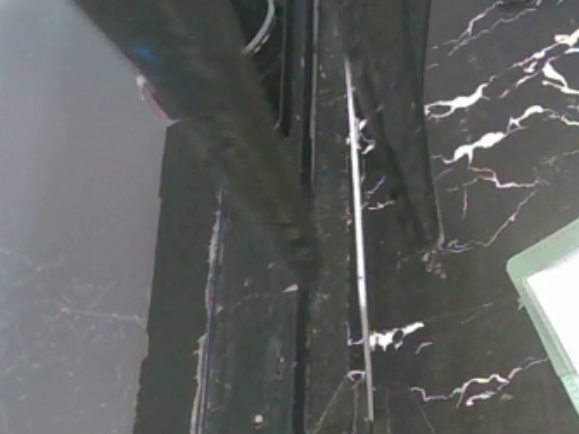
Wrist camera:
Question: What's the depth to the point at (436, 108) (m)? Round it. Return JSON.
Answer: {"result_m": 0.43}

Question: Does the point at (16, 275) appear closer to the camera than the point at (166, 31) in this picture? Return JSON.
Answer: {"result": false}

Question: What depth would a depth sensor at the camera report for the point at (163, 47) (m)? Round it. Return JSON.
Answer: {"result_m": 0.11}

Question: Estimate the distance that separates the point at (82, 144) and the point at (163, 47). Answer in m. Round it. Return JSON.
Answer: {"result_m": 0.57}

Question: Give me the depth of the point at (171, 159). Answer in m. Round it. Return JSON.
Answer: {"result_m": 0.57}

